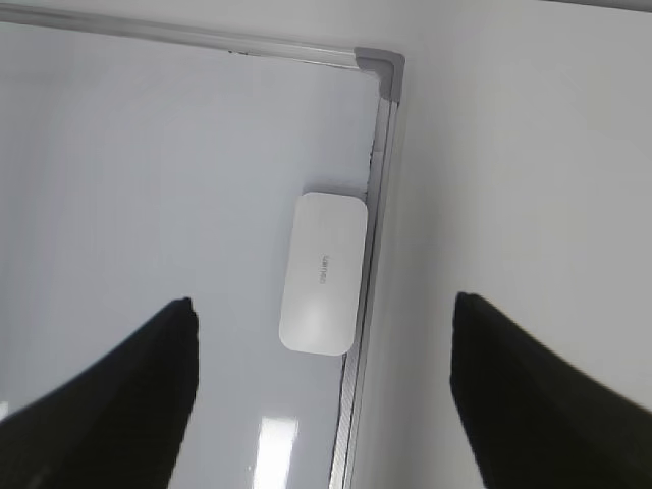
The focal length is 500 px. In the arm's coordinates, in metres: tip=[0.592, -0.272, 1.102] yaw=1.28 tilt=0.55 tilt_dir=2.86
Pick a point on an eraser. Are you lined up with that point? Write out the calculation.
Eraser: at (324, 272)
Going straight down, the gripper lands at: (318, 300)
Offset right in the picture ≈ 0.005 m
Offset up in the picture ≈ 0.024 m
Picture right, in the arm's axes = (cos(yaw), sin(yaw)) = (cos(1.28), sin(1.28)) = (0.287, 0.958)
Picture up, in the arm's axes = (-sin(yaw), cos(yaw)) = (-0.958, 0.287)
Move = offset right * picture right + offset up * picture up = 0.005 * (0.287, 0.958) + 0.024 * (-0.958, 0.287) = (-0.022, 0.012) m
New position = tip + move = (0.592, -0.272) + (-0.022, 0.012) = (0.570, -0.260) m
Length of the move = sqrt((-0.022)^2 + 0.012^2) = 0.025 m
Lined up (within 0.02 m)? 0.025 >= 0.02, so no
